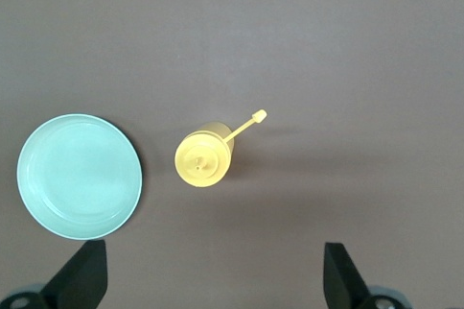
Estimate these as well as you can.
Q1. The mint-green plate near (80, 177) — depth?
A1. 592 mm

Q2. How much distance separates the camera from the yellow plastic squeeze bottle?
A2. 411 mm

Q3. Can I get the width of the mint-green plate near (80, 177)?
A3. 196 mm

